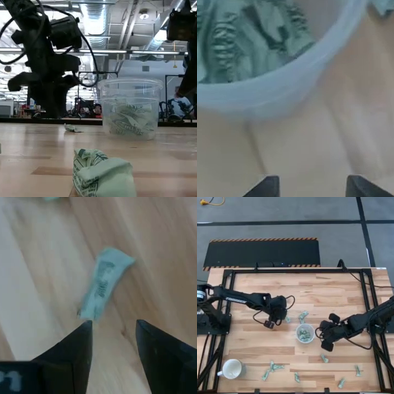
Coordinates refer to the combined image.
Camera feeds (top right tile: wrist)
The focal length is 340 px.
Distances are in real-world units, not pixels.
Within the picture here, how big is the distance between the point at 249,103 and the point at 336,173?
87mm

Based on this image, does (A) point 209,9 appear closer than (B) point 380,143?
Yes

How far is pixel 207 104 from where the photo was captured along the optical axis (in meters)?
0.106

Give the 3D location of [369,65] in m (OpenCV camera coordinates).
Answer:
(0.043, -0.019, 0.198)

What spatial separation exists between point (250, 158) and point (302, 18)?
81mm

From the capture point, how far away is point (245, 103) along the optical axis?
0.109 metres

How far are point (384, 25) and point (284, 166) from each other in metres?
0.103

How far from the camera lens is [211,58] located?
155mm

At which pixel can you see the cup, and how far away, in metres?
(220, 37), 0.153 metres

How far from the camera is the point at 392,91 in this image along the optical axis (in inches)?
7.60

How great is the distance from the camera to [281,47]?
6.97 inches

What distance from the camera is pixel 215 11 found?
160 millimetres

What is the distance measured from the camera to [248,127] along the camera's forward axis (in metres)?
0.187

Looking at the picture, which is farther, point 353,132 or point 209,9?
point 353,132

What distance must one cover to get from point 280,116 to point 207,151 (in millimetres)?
45

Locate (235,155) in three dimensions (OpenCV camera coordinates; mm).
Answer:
(-33, 32, 182)

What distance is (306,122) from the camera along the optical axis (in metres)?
0.188
